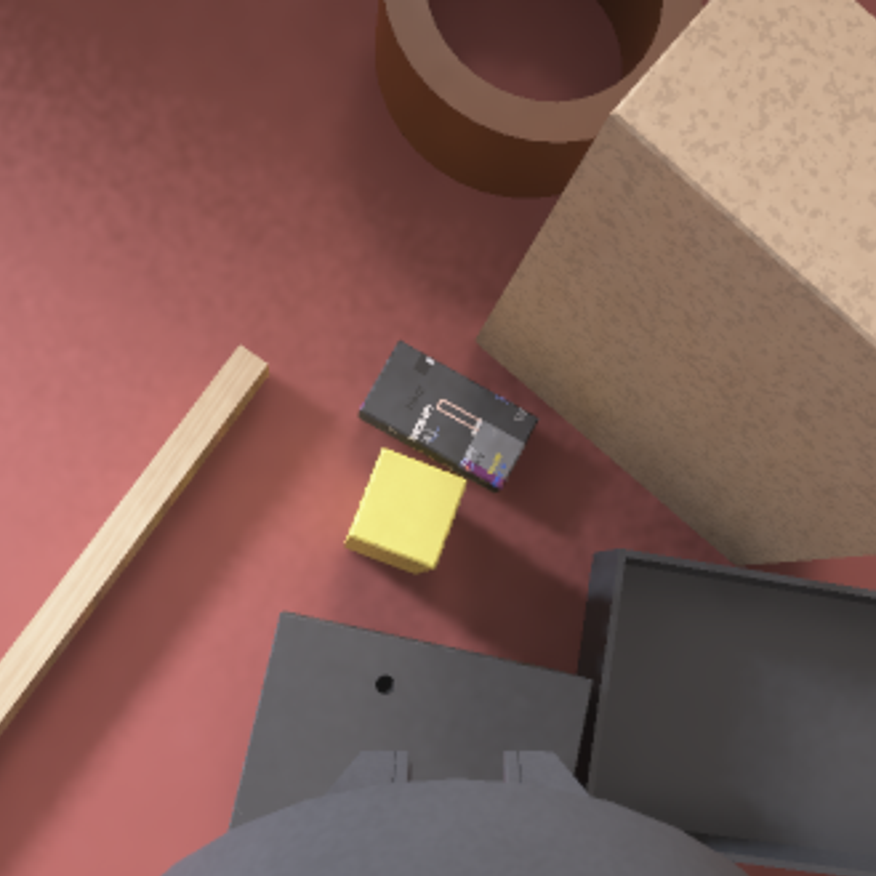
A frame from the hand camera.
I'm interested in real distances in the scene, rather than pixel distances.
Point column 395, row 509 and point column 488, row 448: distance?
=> 64 mm
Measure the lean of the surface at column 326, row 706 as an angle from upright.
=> 90°
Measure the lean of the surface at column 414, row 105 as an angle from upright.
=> 0°
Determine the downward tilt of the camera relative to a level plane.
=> 80°
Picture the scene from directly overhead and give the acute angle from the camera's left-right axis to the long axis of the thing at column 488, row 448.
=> 28°
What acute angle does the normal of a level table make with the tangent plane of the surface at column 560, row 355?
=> 0°
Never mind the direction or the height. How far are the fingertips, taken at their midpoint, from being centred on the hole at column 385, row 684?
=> 1 mm
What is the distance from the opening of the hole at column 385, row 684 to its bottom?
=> 9 mm
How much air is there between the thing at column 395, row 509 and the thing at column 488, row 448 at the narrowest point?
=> 11 mm
